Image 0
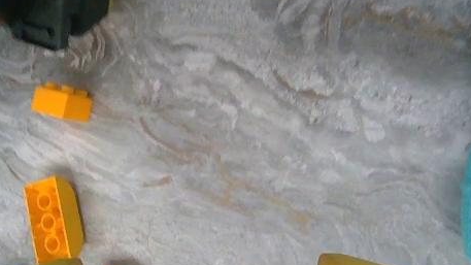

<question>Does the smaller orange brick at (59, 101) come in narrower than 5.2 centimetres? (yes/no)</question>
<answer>Yes</answer>
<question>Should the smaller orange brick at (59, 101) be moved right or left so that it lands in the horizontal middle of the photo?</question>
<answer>Right</answer>
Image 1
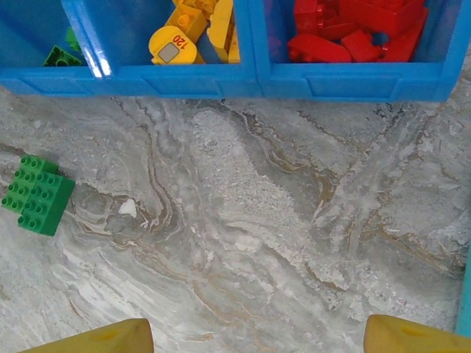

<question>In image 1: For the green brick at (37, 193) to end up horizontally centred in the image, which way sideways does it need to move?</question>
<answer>Right</answer>
